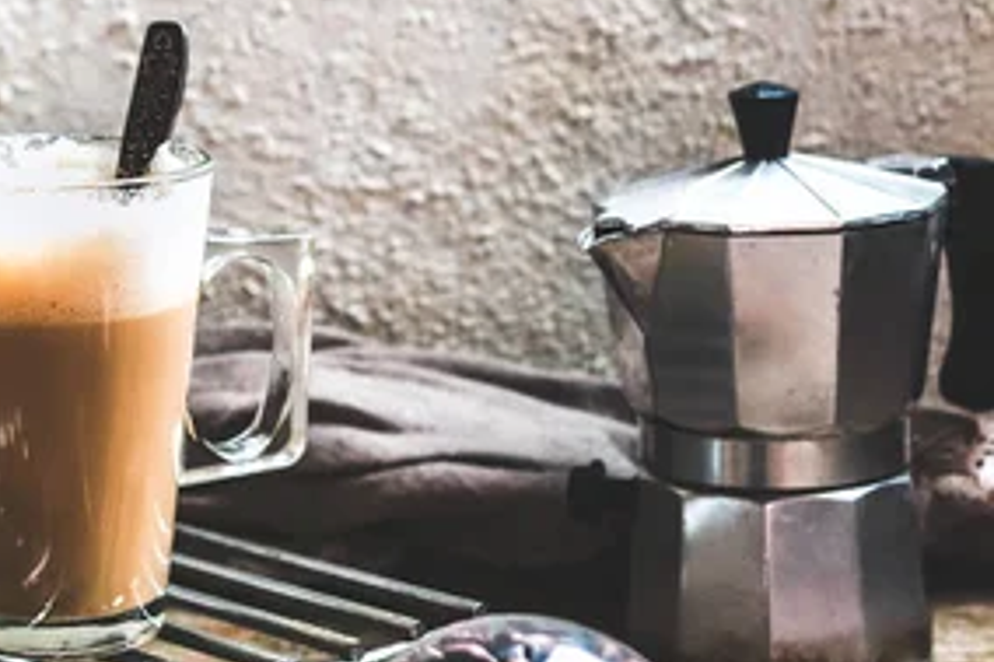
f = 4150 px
Prompt: Need depth of the glass coffee mug at pixel (x=78, y=376) from the camera.
Response: Approx. 1.036 meters

